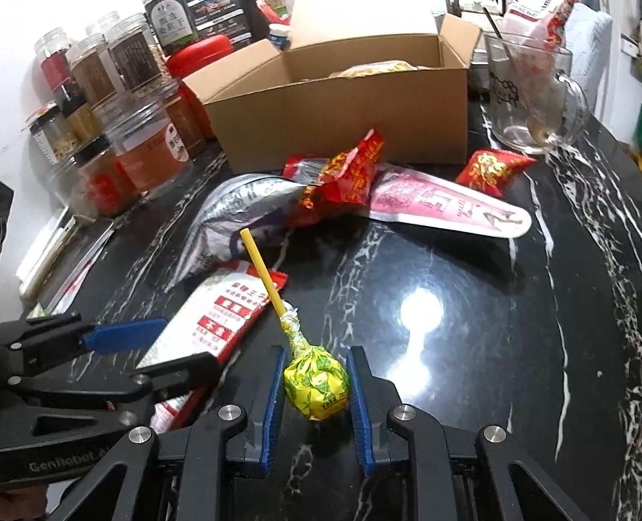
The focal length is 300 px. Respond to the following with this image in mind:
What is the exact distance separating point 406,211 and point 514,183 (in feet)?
0.356

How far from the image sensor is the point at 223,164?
1.114 ft

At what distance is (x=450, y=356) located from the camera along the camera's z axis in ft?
0.436

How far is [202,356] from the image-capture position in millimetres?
136

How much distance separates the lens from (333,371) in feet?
0.338

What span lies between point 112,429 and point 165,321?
11.5 cm

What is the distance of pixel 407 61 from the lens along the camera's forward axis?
35.6 centimetres

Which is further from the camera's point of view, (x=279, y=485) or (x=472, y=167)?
(x=472, y=167)

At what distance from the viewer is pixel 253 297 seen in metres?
0.178

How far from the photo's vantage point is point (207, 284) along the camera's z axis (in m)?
0.195

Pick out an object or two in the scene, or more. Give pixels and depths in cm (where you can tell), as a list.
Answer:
- small red sachet [494,171]: 17.1 cm
- glass mug [538,93]
- open cardboard box [343,127]: 23.2 cm
- lollipop [318,383]: 9.9 cm

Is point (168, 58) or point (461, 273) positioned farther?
point (168, 58)

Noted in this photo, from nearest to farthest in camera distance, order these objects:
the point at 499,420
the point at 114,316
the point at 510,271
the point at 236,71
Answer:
the point at 499,420 → the point at 510,271 → the point at 114,316 → the point at 236,71

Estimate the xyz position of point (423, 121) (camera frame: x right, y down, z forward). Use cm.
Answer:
(8.1, -11.1, 21.1)

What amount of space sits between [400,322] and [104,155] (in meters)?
0.379

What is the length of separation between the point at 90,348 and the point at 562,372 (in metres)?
0.258

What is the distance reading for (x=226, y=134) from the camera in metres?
0.267

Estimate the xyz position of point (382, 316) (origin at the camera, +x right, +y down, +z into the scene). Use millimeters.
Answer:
(33, 30, 158)
